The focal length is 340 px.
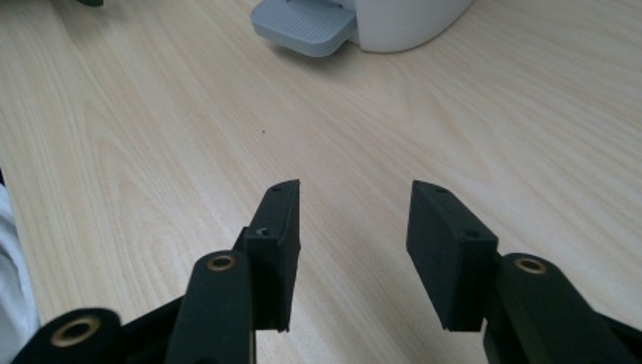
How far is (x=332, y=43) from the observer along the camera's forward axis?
0.204m

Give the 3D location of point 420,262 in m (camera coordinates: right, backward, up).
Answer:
(0.028, -0.094, -0.023)

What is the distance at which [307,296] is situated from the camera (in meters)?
0.165

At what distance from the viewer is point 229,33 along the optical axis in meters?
0.264

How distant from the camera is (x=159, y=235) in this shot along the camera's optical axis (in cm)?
19.2

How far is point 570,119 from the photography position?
0.188 meters

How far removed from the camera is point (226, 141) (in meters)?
0.216

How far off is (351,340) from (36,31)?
1.231ft

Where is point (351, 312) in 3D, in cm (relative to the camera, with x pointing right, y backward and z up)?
(1.4, -15.9, -6.2)

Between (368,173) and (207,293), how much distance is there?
0.461 feet

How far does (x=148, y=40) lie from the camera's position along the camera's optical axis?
274 millimetres

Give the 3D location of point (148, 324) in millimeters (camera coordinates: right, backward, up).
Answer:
(-33, -64, -27)

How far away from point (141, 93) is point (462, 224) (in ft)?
0.819

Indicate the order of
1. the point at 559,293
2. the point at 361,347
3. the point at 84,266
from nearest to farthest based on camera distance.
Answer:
the point at 559,293 → the point at 361,347 → the point at 84,266

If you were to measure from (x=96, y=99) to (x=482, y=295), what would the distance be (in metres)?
0.285

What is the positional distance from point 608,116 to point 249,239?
21.5 cm

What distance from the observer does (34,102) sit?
0.260 metres

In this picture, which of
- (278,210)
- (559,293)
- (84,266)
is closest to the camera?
(559,293)

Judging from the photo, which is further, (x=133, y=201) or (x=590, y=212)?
(x=133, y=201)

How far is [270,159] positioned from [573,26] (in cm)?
21.5

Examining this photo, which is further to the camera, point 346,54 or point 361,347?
point 346,54

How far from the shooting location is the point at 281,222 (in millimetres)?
79

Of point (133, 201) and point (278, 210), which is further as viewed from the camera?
point (133, 201)
